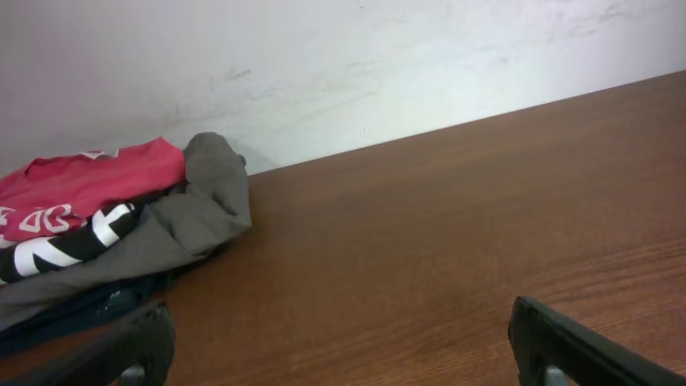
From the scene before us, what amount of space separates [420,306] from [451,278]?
4.5 cm

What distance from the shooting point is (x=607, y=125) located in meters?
0.54

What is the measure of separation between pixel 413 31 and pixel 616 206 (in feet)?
1.25

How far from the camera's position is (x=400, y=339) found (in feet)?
0.92

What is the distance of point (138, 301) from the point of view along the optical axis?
37.5 centimetres

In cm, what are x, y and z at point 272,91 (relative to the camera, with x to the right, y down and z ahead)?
(-11.7, -16.6, 56.6)

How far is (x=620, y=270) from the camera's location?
300 mm

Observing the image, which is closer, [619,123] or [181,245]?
[181,245]

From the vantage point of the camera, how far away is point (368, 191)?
1.634 ft

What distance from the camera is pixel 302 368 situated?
274mm

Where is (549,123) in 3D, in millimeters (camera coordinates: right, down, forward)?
(344, -118, 580)

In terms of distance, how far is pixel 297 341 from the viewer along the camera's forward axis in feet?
0.97

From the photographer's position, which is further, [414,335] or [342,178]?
[342,178]

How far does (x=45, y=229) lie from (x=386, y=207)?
1.208 feet

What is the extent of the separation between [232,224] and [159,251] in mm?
77

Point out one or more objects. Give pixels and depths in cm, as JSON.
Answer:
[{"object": "red shirt", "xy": [74, 188], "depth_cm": 38.8}]

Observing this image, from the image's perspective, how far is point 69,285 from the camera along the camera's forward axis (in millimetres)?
338

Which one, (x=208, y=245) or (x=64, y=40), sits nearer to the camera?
(x=208, y=245)
